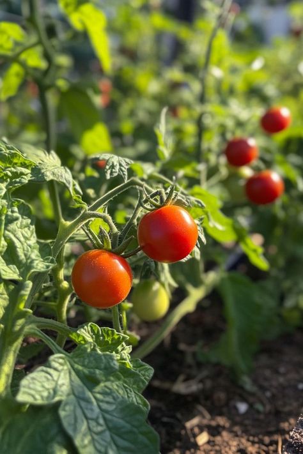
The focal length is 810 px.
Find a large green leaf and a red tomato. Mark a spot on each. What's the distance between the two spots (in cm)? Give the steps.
Large green leaf: pixel (242, 321), depth ≈ 61.8 cm
Red tomato: pixel (167, 234), depth ≈ 40.0 cm
Difference in the image plane ≈ 9.2 cm
Depth difference = 61.8 − 40.0 = 21.8 cm
Straight-line distance = √(difference in the image plane² + depth difference²) = √(9.2² + 21.8²) = 23.7 cm
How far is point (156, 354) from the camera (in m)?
0.62
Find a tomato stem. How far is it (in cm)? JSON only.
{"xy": [178, 314], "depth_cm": 56.4}
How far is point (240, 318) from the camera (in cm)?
61.8
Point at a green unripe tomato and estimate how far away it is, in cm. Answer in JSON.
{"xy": [149, 300], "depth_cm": 49.4}
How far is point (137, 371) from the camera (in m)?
0.41
